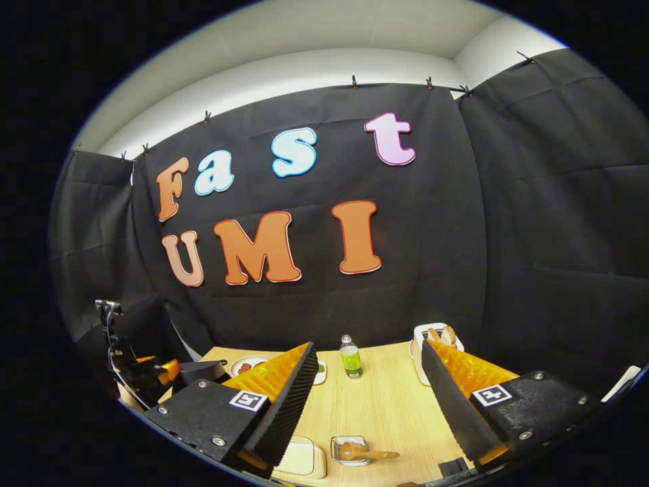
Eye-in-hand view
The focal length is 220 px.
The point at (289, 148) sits 831 mm from the camera.
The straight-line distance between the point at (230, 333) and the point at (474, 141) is 1604 mm.
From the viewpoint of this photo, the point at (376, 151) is 788 mm away.
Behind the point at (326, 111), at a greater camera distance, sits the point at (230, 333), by 188 mm.
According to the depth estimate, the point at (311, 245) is 863 mm from the camera.
